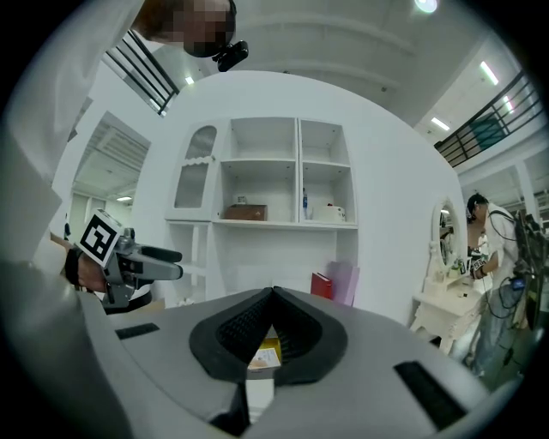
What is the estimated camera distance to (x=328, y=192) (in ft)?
2.67

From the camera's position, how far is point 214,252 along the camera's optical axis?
0.60m

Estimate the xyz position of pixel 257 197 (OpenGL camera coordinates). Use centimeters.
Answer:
(-11.5, 14.7, -82.1)

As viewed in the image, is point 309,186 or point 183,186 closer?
point 183,186

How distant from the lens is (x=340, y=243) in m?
0.71

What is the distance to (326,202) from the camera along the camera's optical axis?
807mm

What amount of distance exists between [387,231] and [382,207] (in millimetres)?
170

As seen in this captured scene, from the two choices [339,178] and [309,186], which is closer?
[339,178]

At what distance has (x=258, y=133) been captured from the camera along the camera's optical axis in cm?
76.7

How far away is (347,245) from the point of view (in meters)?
0.63

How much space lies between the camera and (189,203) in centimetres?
57.6

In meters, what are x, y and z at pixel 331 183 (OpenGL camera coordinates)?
(0.364, 0.245, -0.791)

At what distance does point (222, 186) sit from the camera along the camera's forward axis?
65.2 centimetres

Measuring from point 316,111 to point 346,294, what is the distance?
4.620ft

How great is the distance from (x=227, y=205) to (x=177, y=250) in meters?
0.40

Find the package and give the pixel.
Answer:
(264, 352)

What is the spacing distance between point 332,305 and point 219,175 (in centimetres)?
68.7

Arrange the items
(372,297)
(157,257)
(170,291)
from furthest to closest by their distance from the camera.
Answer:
(372,297)
(170,291)
(157,257)
